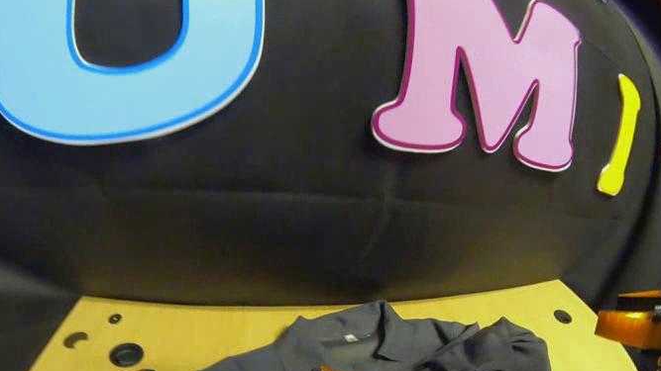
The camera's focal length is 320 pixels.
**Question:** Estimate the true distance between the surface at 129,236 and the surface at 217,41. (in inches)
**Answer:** 10.8 in

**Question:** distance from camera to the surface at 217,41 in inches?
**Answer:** 9.6 in

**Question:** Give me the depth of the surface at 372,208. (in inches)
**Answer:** 14.6 in

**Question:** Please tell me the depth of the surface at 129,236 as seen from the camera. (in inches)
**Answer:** 12.6 in

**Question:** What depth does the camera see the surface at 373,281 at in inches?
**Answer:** 17.7 in

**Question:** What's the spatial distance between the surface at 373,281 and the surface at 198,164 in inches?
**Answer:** 12.2 in

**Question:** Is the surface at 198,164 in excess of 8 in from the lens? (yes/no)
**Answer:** Yes

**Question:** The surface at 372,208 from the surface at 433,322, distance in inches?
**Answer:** 10.5 in

